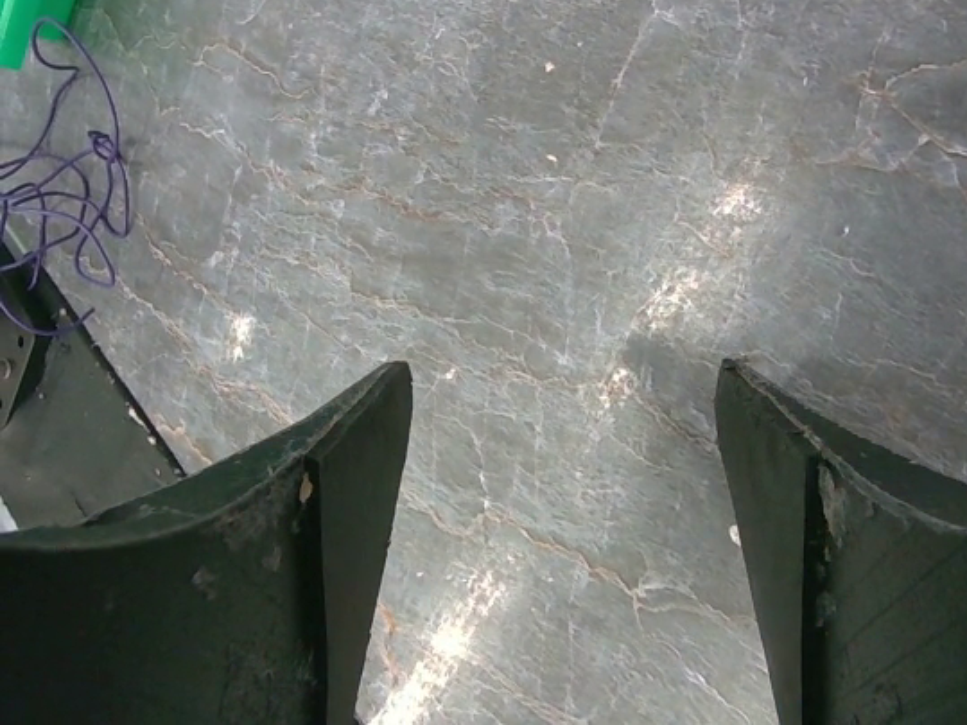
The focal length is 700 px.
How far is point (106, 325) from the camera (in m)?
0.321
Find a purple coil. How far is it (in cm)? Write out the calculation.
Location: (78, 203)
Edges: (65, 27), (65, 250)
Apparent size = 250 - 27 = 223 px
Actual size: about 10.8 cm
Distance = focal length * actual size / apparent size = 700 * 10.8 / 223 = 33.9 cm
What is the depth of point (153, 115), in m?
0.301
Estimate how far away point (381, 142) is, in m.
0.233
